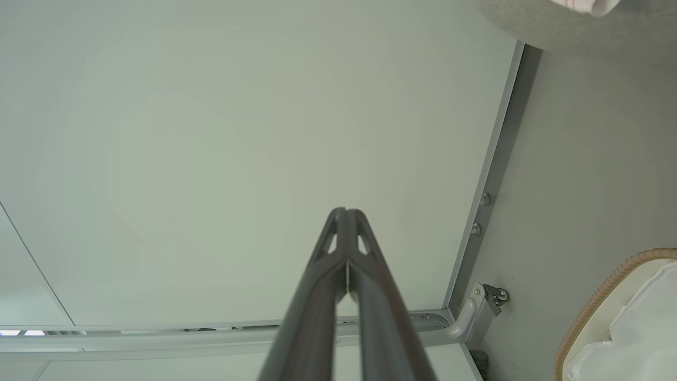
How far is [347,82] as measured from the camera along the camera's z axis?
58.5cm

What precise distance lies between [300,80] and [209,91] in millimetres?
183

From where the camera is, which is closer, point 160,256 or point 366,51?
point 366,51

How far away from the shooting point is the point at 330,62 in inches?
22.27

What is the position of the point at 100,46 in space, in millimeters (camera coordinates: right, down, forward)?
(-441, -267, 515)

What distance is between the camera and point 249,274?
79.0 centimetres

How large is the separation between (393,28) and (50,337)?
1.19m

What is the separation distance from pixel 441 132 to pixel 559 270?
368mm

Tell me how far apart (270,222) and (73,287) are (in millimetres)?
595

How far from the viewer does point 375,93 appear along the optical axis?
0.60 m

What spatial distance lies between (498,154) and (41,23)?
1014mm

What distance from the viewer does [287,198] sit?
27.33 inches

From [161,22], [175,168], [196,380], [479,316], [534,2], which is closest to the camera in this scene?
[534,2]

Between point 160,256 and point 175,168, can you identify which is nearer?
point 175,168

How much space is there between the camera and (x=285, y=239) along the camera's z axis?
29.43 inches

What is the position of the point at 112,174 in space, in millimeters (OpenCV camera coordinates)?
(-502, -35, 626)

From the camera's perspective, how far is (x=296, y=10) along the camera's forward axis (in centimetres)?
52.1

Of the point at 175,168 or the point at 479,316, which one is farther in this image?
the point at 479,316

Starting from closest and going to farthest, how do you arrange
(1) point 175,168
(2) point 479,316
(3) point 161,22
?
1. (3) point 161,22
2. (1) point 175,168
3. (2) point 479,316

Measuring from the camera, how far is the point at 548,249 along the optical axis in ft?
1.95

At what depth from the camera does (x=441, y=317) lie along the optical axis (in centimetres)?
90.0

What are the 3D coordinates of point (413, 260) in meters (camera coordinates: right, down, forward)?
(0.214, 0.201, 0.818)

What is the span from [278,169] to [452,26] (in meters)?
0.46
